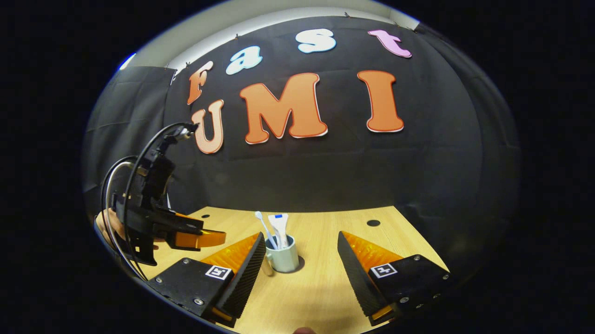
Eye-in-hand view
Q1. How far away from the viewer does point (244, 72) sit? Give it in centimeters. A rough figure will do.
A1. ~56 cm

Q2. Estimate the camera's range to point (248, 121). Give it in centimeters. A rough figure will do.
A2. ~62 cm

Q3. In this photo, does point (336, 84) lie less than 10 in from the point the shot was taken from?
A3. no

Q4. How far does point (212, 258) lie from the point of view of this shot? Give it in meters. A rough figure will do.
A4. ~0.08 m

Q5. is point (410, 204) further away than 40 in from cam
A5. no

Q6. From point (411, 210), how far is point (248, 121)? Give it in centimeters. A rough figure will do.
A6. ~91 cm

